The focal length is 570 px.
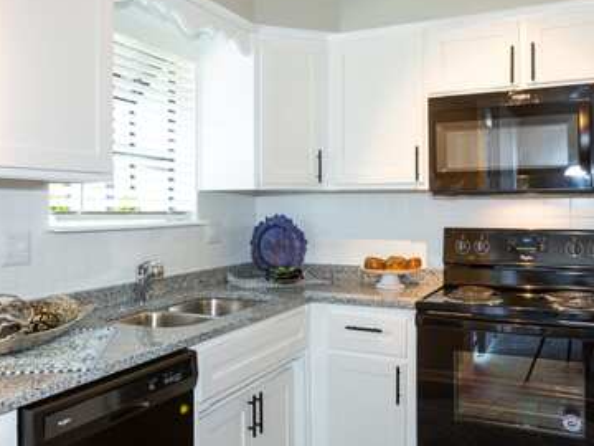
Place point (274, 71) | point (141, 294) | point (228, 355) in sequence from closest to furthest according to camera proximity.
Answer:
1. point (228, 355)
2. point (141, 294)
3. point (274, 71)

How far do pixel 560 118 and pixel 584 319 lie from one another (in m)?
0.83

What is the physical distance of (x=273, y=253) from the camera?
303 cm

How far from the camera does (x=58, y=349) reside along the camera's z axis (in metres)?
1.63

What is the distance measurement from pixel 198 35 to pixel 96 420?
1708 mm

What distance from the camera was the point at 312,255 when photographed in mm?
3263

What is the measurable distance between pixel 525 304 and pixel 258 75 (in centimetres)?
158

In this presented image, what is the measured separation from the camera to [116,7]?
2.29 metres

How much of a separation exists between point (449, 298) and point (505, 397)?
0.44 metres

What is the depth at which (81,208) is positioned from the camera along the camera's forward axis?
2.24 metres

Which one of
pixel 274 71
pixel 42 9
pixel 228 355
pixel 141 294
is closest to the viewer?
pixel 42 9

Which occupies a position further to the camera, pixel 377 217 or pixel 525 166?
pixel 377 217

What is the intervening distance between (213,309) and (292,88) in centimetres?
116

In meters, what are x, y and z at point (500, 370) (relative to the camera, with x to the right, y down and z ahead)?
(0.79, 0.57, 2.25)

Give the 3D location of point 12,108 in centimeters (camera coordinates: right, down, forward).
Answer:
(-79, -32, 157)

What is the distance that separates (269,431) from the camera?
2.34 m

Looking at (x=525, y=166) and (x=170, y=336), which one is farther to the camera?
(x=525, y=166)

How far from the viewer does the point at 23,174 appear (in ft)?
5.33

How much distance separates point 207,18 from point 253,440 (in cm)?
176

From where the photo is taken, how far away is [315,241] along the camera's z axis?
3.25m

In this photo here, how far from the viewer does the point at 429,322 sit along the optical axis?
2348 mm

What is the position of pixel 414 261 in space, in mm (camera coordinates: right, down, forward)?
(575, 189, 2809)
